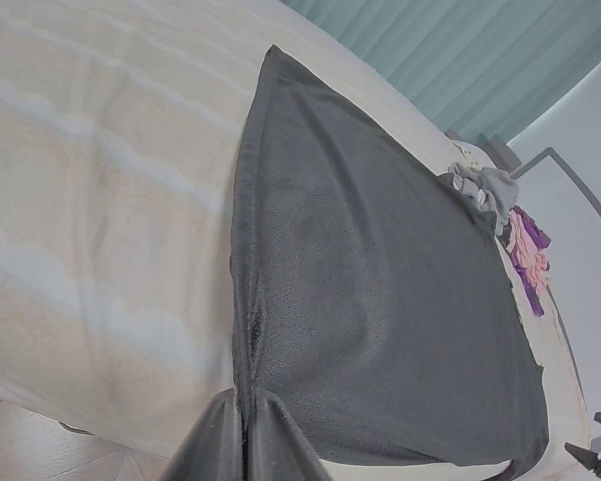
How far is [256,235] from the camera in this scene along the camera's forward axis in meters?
0.151

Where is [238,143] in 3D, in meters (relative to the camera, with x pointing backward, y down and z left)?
(-0.190, -0.068, 0.042)

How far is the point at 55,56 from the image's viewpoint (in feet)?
0.410

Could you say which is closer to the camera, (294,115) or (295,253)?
(295,253)

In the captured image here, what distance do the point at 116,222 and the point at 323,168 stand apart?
17.2 cm

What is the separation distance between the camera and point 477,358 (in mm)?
271

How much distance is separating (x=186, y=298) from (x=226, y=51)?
0.968 feet

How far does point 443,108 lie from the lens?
1.665 m

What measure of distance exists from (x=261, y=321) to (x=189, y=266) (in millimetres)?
42

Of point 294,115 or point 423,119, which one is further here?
point 423,119

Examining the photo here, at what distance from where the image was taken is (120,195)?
114 mm

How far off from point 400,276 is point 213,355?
6.85 inches

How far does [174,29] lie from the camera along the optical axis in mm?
243

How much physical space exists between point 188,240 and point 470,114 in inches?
83.69

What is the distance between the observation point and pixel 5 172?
80 mm

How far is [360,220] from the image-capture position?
9.21 inches

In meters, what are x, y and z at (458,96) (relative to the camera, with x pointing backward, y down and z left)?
(-1.594, -0.890, -1.011)

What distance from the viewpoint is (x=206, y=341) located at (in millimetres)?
111

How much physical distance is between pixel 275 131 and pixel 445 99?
6.099ft

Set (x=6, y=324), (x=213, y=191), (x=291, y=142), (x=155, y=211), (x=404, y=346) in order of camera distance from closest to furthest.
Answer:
(x=6, y=324) → (x=155, y=211) → (x=213, y=191) → (x=404, y=346) → (x=291, y=142)

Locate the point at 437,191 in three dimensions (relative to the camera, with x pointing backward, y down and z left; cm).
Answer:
(-45.5, -8.1, -22.8)

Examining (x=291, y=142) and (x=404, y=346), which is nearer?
(x=404, y=346)

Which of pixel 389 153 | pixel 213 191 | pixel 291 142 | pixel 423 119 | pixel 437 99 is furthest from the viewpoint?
pixel 437 99
